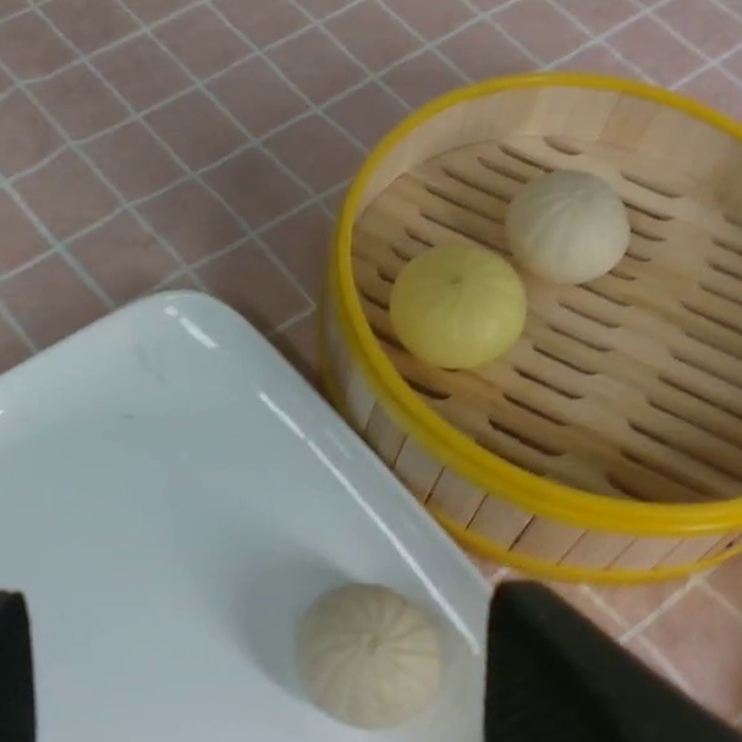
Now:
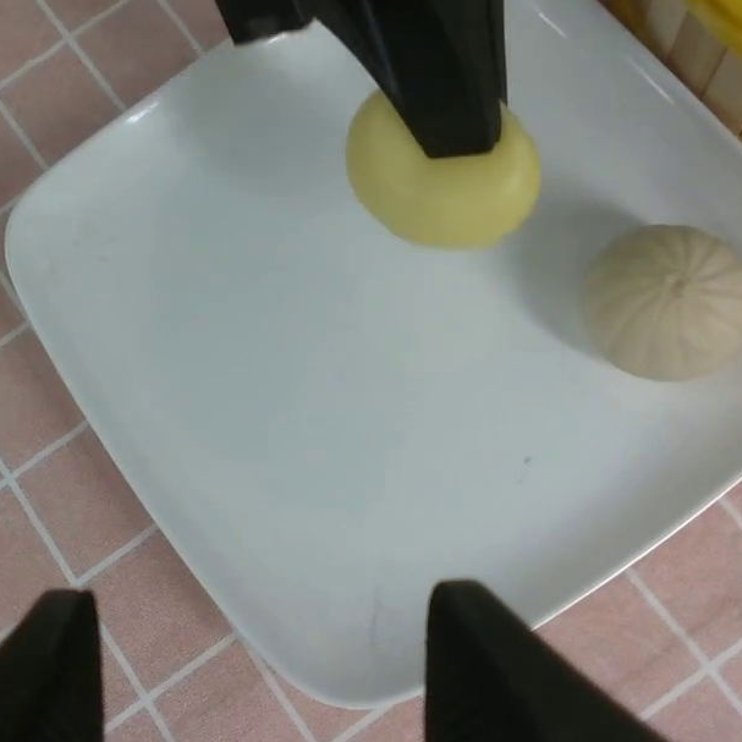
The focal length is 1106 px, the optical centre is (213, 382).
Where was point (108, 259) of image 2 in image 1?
out of view
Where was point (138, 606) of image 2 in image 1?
out of view
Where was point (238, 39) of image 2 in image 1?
moved
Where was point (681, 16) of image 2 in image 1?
[371, 403]
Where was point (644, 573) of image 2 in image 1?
out of view
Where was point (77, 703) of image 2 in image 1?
on the gripper
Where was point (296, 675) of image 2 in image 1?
out of view
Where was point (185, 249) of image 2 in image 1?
out of view
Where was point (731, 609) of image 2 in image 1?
out of view
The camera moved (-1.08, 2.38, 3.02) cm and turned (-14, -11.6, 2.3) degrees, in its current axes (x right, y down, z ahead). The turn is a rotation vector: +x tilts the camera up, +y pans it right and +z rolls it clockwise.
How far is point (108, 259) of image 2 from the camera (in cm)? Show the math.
Same point in image 1: out of view, so can't triangulate
Estimated depth ≈ 43.4 cm
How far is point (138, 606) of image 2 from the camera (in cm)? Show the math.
Same point in image 1: out of view, so can't triangulate
Estimated depth ≈ 40.0 cm
